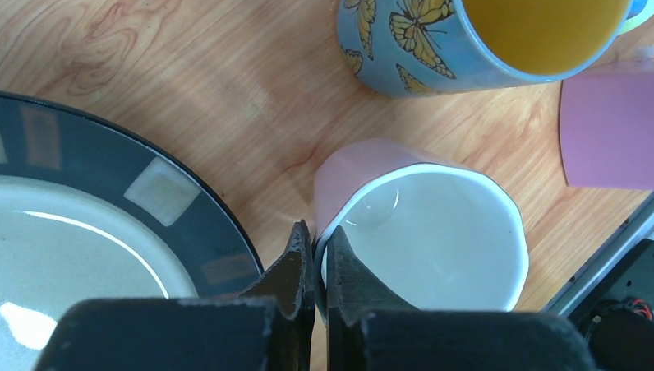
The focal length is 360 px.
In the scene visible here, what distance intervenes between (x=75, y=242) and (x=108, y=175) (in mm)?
37

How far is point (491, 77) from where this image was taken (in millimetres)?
133

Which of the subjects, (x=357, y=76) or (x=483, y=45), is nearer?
(x=483, y=45)

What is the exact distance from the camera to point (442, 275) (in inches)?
6.33

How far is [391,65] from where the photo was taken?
174 mm

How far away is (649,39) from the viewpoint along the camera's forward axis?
30.1cm

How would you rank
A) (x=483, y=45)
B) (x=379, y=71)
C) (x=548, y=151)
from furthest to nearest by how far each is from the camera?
1. (x=548, y=151)
2. (x=379, y=71)
3. (x=483, y=45)

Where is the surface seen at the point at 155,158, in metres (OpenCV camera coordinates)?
(-0.069, -0.011, 0.143)

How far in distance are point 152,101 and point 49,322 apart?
0.12 m

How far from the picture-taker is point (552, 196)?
0.30 metres

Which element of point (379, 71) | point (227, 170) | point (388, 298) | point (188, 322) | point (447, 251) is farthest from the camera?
point (227, 170)

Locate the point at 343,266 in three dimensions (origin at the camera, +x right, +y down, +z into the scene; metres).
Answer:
(0.004, 0.022, 0.098)

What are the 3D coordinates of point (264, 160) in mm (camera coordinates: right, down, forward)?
(-39, -15, 219)

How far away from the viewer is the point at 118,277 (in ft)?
0.53

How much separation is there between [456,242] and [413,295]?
0.03m

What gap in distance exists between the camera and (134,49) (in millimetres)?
187

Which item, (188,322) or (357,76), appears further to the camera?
(357,76)

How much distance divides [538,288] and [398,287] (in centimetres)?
21.4

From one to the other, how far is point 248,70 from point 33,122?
0.11m

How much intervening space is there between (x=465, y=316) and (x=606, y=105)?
29.7 cm

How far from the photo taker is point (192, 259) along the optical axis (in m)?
0.16

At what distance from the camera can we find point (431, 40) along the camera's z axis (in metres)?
0.14

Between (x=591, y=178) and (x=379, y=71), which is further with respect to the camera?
(x=591, y=178)
